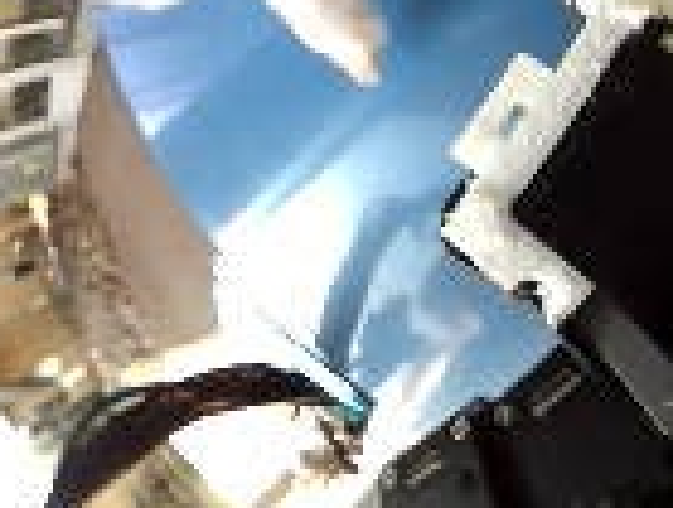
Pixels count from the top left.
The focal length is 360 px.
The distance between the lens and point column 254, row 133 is 191 millimeters.
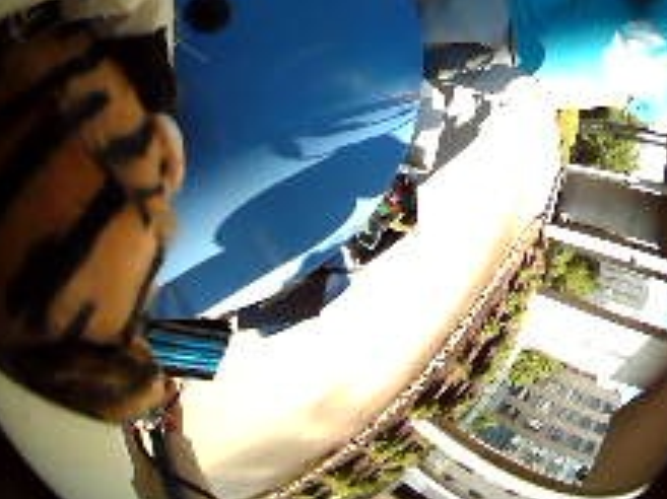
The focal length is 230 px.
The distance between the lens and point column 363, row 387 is 2701 millimeters.
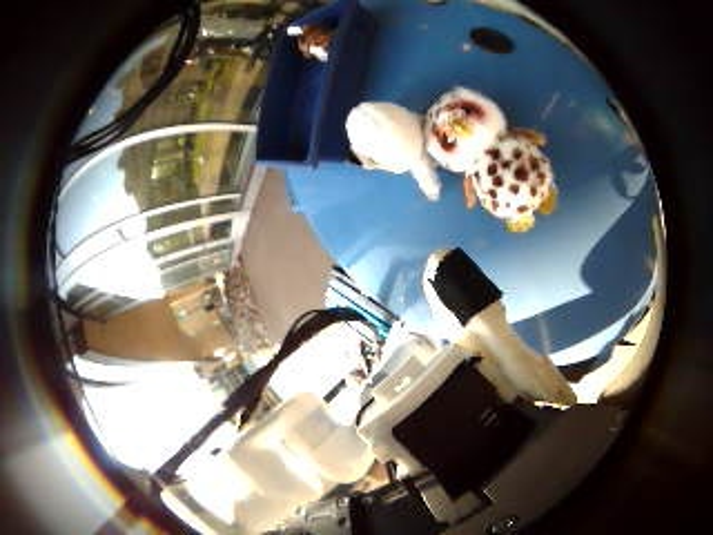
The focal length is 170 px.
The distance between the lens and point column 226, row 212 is 2140 millimeters.
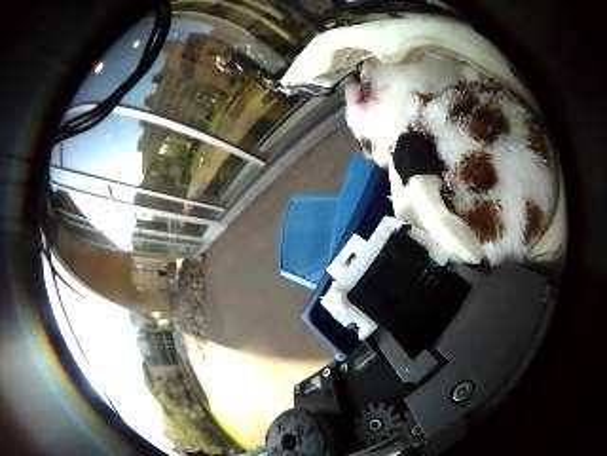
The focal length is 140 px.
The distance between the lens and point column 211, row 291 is 2738 millimeters.
